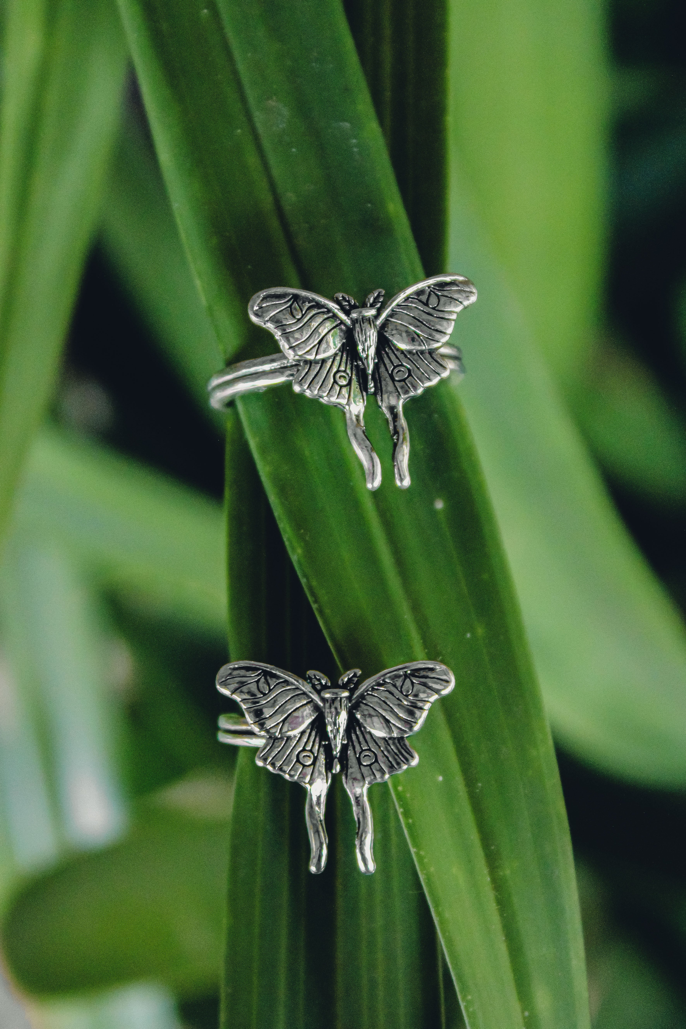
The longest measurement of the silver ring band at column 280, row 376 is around 2.2cm.
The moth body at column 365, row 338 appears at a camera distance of 8.9cm.
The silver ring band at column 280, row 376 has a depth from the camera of 8.7cm.
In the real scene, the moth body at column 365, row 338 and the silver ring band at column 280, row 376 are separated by 0.8cm, point to point.
